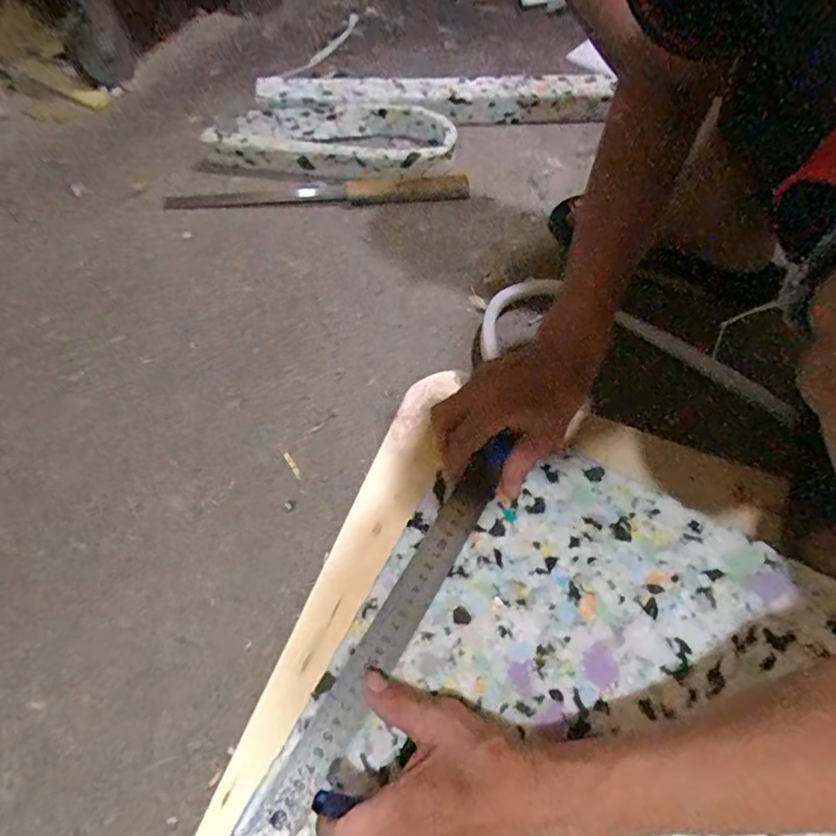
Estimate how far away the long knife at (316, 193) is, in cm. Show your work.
Edges: (163, 203), (470, 185)
Physical span parallel to the image plane ~ 40.0 cm
Span in pixels = sqrt((470 - 163)**2 + (203 - 185)**2) = 308 px
Focal length ~ 530 px
Distance = focal length * physical span / span in pixels = 530 * 40.0 / 308 = 68.8 cm
